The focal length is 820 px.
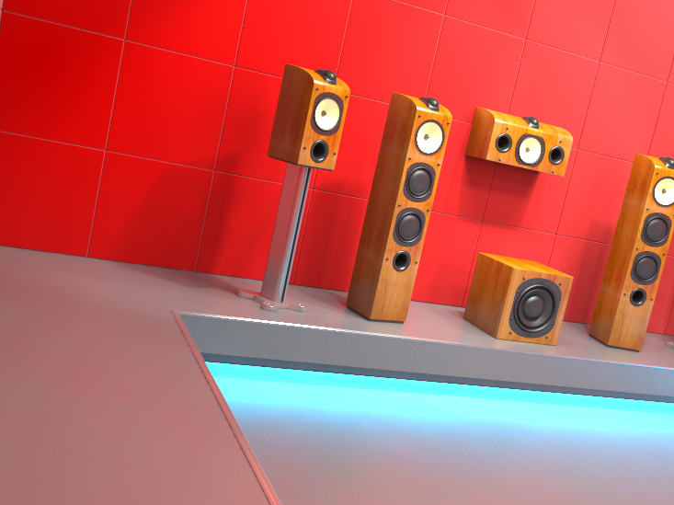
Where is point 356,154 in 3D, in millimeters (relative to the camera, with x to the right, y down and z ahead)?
(99, -500, 4141)

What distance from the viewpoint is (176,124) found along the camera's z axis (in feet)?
12.5

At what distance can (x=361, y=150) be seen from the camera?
415cm

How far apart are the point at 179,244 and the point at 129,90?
75 centimetres

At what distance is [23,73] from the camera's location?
3571 mm

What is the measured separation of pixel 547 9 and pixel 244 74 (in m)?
1.69

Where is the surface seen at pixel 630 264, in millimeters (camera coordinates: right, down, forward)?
(1549, 63, 4229)

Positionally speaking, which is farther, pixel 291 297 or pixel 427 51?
pixel 427 51

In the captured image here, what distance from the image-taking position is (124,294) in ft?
10.8

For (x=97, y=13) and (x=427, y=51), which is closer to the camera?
(x=97, y=13)

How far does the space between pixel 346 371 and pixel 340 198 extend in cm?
93

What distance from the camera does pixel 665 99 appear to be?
4.70 meters

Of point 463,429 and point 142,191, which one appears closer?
point 463,429

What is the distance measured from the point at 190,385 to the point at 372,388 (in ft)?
4.30

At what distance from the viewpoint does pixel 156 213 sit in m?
3.88

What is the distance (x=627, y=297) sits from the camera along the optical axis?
14.0 feet

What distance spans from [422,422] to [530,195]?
1.77m

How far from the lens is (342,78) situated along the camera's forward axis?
159 inches

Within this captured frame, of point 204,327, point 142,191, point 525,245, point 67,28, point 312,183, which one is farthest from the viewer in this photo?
point 525,245

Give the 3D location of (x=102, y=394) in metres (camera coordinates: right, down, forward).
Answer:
(-0.63, 0.38, 2.24)

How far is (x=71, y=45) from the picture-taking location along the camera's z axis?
361 centimetres

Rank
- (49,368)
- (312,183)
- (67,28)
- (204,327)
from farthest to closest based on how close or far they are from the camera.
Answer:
(312,183), (67,28), (204,327), (49,368)

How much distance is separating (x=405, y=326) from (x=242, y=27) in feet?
5.20
